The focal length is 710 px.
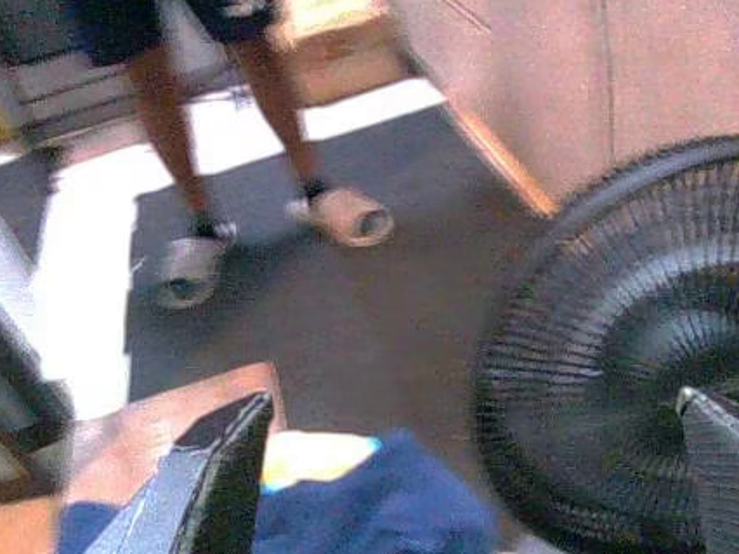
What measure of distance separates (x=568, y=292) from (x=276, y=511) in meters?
0.227

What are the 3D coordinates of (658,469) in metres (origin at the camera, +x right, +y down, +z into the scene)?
(0.214, 0.143, 0.511)

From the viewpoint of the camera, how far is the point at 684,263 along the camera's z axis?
45.9cm

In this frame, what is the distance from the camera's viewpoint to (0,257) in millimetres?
1188

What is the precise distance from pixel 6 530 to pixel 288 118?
34.16 inches

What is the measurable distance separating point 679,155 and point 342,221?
1040mm

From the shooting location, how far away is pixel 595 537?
52.7 centimetres

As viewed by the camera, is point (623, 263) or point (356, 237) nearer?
point (623, 263)

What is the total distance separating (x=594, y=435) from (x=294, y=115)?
1.044 m

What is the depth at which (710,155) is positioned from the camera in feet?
1.372

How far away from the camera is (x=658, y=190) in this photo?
0.430 metres

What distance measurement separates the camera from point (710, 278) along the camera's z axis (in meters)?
0.464

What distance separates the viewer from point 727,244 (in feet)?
1.491

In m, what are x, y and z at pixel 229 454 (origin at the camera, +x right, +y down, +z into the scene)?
(-0.018, 0.023, 0.089)

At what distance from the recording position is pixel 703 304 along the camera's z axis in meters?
0.472

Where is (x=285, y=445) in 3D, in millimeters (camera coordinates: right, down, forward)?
(-53, 106, 440)

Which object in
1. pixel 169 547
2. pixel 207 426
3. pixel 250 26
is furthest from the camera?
pixel 250 26

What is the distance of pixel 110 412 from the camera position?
1229 mm

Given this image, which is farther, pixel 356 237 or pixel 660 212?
pixel 356 237

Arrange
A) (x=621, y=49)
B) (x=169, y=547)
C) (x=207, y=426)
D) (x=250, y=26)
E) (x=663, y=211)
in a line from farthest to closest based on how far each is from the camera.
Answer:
(x=250, y=26)
(x=621, y=49)
(x=663, y=211)
(x=207, y=426)
(x=169, y=547)

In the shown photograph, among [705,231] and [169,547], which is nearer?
[169,547]

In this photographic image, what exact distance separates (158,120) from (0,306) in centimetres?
43.6

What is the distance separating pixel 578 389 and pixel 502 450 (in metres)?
0.069
